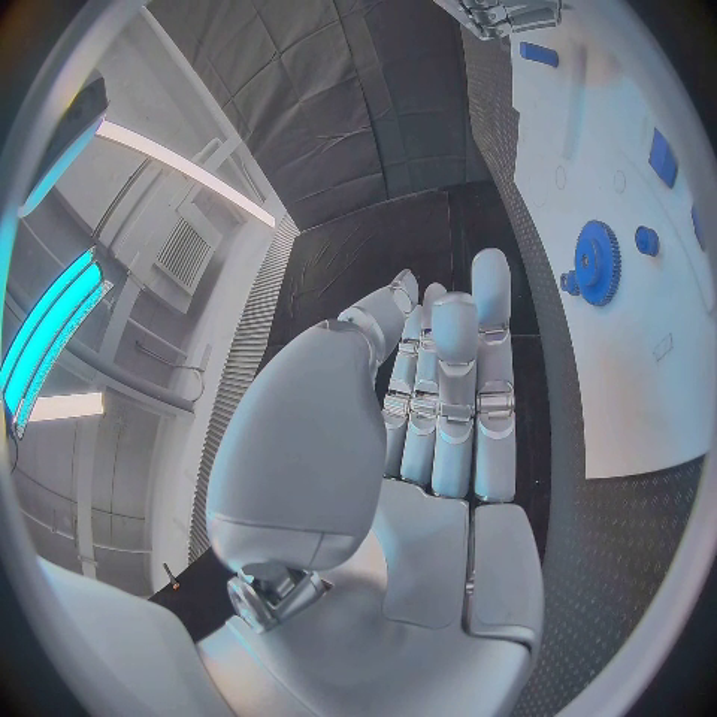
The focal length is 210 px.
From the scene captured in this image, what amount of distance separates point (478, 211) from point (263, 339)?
4.224 feet

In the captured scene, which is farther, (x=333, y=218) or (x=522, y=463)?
(x=333, y=218)

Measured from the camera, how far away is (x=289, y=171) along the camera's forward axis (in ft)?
3.194

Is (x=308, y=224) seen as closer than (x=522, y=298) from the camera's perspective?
No

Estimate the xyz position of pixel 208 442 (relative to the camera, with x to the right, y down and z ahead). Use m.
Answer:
(-0.987, 0.430, 1.039)

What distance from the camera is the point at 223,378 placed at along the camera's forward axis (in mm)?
1173

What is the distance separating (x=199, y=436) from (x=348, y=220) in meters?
1.542

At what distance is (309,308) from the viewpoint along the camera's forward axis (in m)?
1.022

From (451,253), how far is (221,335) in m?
1.606

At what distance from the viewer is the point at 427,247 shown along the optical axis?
0.835 m

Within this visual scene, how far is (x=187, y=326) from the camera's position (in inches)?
65.20

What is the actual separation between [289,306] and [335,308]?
0.338 meters

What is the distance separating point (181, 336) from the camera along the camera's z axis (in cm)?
161.4

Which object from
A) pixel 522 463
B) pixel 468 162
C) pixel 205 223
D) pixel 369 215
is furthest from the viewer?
pixel 205 223

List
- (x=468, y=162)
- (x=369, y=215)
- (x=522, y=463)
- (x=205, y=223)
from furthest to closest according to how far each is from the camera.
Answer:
(x=205, y=223), (x=369, y=215), (x=468, y=162), (x=522, y=463)

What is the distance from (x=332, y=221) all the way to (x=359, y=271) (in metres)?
0.501

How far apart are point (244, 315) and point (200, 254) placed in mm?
908

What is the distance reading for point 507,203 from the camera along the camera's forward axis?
0.967 feet

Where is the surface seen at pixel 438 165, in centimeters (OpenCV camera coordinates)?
(40.7, -82.5, 83.4)

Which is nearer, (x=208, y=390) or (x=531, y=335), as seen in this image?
(x=531, y=335)

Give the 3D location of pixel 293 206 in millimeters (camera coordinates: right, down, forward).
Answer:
(-462, -835, 1181)

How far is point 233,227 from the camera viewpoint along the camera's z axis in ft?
6.395

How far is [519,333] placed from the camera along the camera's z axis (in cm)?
58.4
